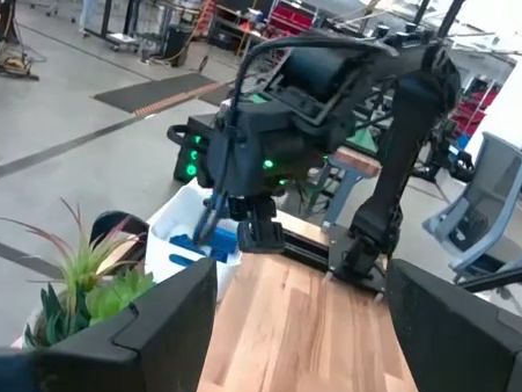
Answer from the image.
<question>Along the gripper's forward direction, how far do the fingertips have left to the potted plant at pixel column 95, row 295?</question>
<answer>Still 15.2 centimeters.</answer>
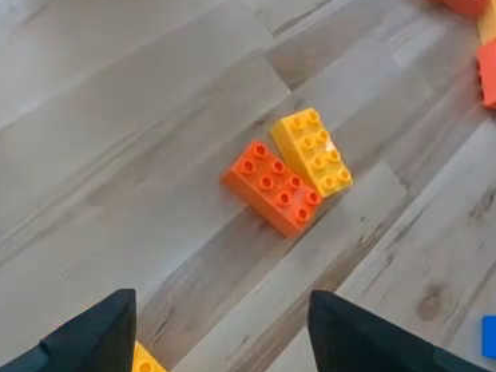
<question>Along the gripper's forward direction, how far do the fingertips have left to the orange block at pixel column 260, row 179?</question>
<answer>Still 18.7 centimeters.</answer>
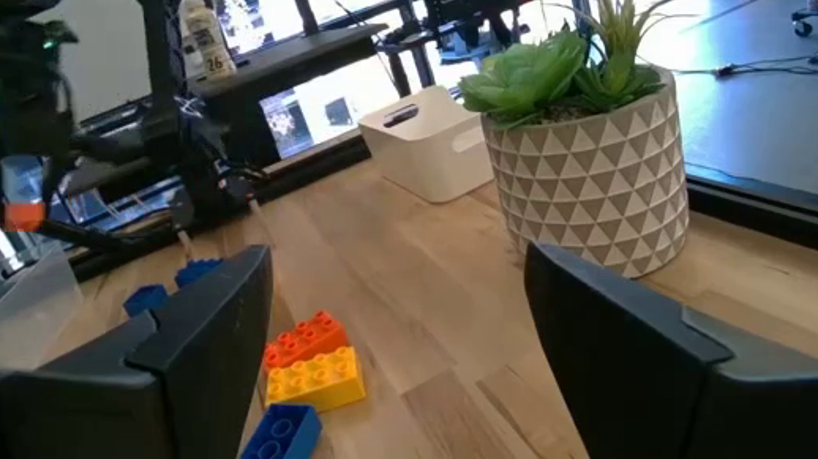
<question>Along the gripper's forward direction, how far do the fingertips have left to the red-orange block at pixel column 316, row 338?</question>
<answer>Still 22.0 centimeters.</answer>
